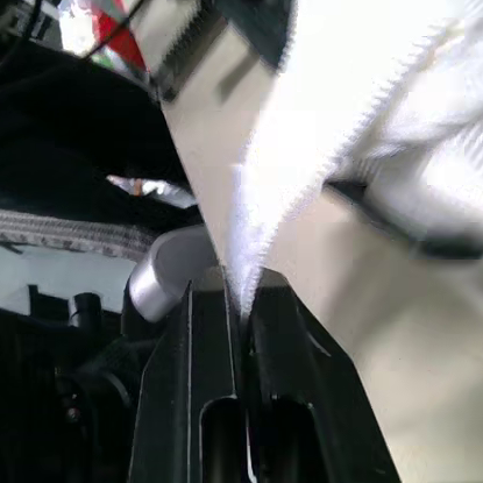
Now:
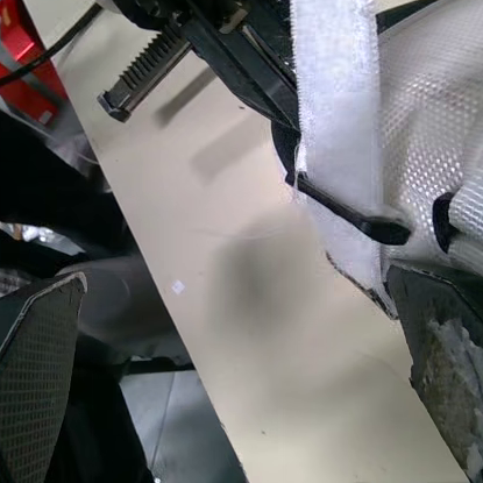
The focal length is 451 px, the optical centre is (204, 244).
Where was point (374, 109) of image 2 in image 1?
moved
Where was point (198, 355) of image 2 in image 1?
hidden
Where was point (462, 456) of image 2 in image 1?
on the gripper
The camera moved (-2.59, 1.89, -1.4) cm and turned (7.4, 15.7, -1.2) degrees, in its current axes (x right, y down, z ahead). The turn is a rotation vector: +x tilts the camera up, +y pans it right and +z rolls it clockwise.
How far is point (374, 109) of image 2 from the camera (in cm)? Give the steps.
Match in image 1: it moved, so can't triangulate
Depth by eye ~ 7.2 cm
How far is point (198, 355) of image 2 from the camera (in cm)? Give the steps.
Match in image 1: hidden, so can't triangulate
Depth by eye ~ 17.0 cm
